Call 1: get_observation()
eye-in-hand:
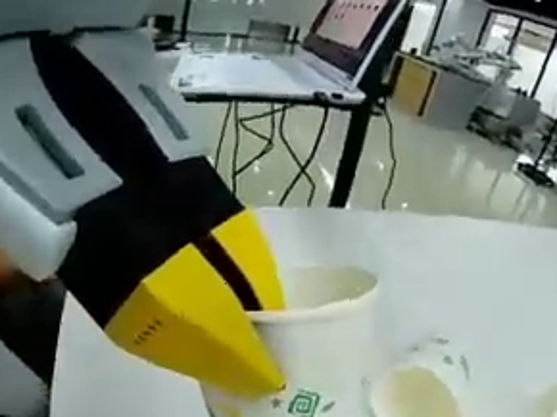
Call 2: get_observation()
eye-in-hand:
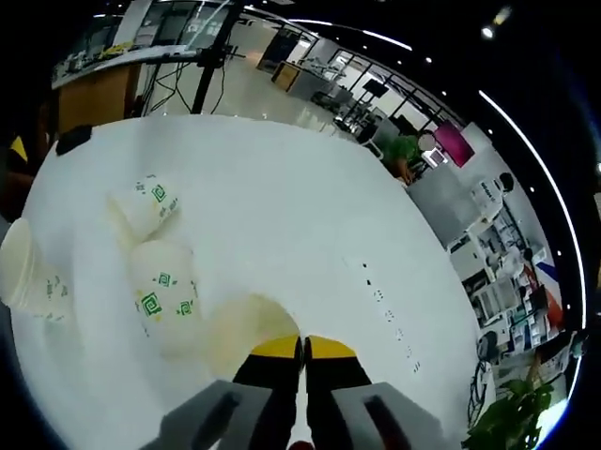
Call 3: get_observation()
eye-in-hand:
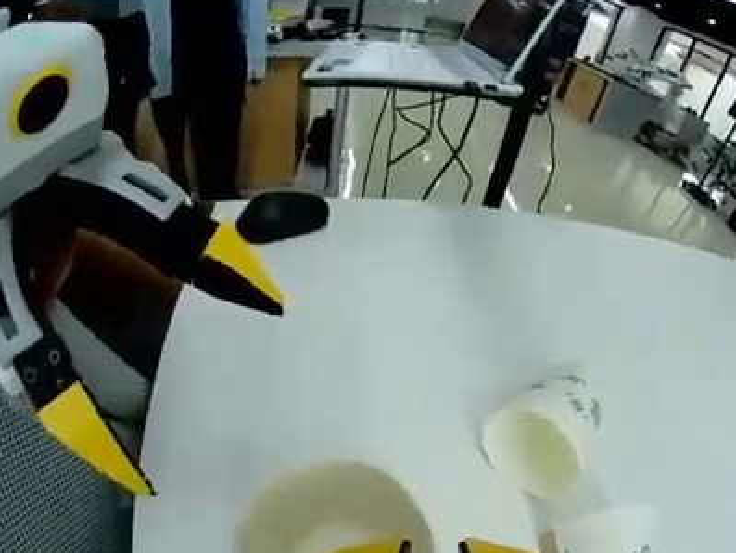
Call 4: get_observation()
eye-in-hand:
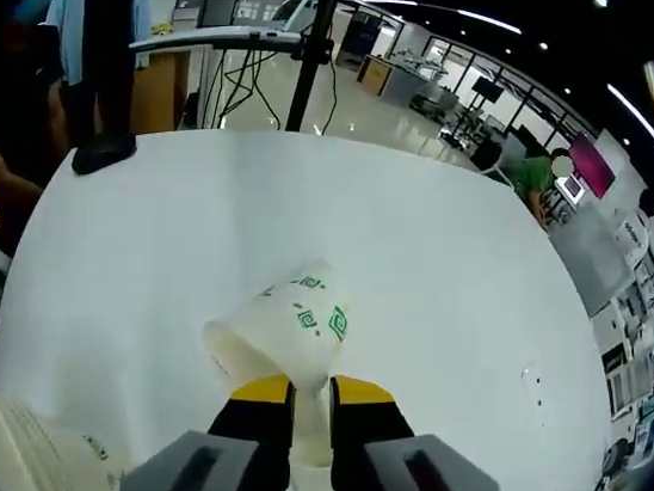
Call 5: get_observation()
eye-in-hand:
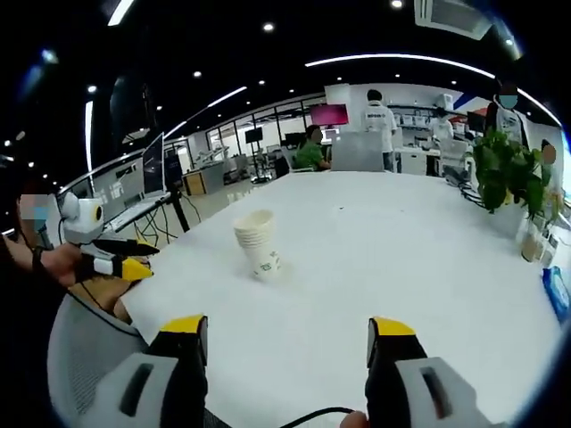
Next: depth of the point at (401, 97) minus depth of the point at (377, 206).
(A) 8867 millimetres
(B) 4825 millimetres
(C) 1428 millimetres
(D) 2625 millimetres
D
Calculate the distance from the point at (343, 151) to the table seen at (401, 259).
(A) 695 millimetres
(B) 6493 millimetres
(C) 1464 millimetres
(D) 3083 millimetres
C
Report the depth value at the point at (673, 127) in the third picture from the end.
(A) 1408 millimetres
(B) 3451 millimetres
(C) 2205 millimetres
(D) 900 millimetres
B
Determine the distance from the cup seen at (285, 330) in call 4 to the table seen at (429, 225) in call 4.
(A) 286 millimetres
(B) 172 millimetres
A
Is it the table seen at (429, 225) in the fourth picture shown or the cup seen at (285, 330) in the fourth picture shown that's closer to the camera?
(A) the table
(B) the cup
B
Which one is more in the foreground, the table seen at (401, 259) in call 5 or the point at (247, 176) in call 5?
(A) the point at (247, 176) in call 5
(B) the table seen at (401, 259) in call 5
B
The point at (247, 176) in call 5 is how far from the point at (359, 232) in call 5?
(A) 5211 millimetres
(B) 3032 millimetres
A
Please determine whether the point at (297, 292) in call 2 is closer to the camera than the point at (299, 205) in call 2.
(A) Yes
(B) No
A
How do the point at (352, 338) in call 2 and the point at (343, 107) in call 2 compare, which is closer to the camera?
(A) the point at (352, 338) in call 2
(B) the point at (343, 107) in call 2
A
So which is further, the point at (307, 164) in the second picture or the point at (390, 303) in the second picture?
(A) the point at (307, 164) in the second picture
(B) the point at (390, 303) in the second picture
A
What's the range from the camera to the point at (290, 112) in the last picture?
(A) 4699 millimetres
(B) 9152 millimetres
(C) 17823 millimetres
A
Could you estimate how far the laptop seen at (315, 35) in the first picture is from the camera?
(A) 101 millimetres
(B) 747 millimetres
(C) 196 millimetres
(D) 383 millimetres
B
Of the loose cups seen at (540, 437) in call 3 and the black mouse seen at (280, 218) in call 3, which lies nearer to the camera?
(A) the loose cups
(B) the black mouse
A
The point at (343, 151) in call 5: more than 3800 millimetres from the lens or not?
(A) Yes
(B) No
B
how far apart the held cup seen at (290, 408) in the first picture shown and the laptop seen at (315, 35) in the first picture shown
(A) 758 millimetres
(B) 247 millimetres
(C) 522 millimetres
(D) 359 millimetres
A
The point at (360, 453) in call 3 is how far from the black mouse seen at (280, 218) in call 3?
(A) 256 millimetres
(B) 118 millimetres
A
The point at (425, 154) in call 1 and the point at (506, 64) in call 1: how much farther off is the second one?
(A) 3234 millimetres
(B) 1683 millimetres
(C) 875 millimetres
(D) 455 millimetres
C
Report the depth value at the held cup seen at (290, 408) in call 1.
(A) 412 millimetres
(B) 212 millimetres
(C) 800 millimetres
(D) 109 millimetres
D
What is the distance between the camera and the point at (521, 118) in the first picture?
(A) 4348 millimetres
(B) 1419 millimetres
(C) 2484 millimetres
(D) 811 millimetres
A
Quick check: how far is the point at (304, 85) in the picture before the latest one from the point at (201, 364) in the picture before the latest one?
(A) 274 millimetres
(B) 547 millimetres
B
